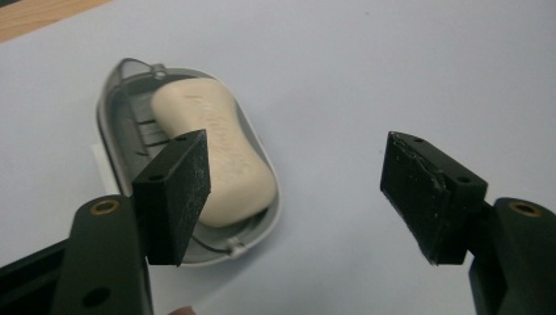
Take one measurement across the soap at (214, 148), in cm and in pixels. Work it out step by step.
Real span ≈ 9.4 cm
Edges: (185, 80), (245, 218)
Apparent span = √((245 − 185)² + (218 − 80)²) = 150 px
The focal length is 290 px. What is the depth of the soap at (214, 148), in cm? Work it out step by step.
Distance from the camera = focal length × real span ÷ apparent span = 290 × 9.4 ÷ 150 = 18.2 cm
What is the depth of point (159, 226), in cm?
7.5
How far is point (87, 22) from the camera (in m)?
0.238
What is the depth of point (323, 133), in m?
0.226
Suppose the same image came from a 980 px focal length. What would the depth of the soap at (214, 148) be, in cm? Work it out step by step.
Distance from the camera = focal length × real span ÷ apparent span = 980 × 9.4 ÷ 150 = 61.4 cm
